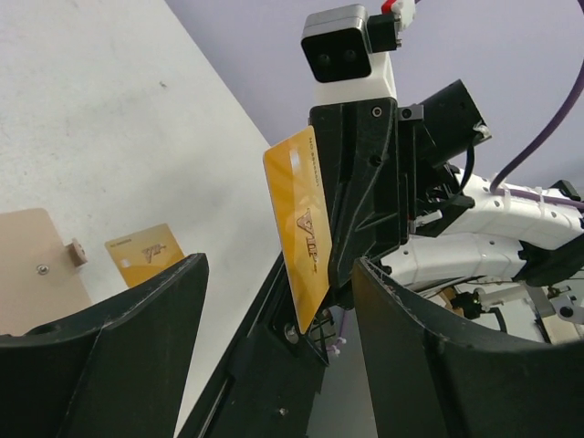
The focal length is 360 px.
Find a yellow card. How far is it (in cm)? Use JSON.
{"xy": [290, 163], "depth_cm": 15.2}
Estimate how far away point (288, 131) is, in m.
0.757
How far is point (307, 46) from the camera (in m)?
0.233
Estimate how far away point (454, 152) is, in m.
0.297
